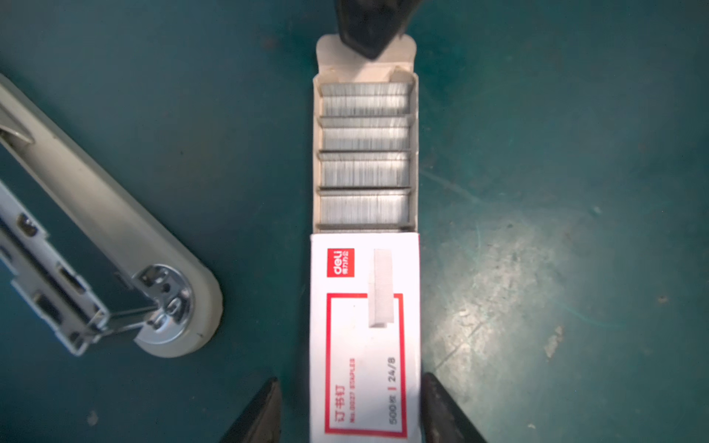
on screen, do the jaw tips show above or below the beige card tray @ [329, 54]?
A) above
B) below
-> B
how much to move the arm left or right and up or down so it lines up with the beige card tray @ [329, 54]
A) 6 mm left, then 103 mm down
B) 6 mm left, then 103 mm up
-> B
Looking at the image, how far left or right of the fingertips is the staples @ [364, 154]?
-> 7 mm right
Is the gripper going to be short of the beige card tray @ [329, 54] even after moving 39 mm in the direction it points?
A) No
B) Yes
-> B
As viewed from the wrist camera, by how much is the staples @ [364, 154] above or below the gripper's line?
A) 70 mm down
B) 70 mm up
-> B
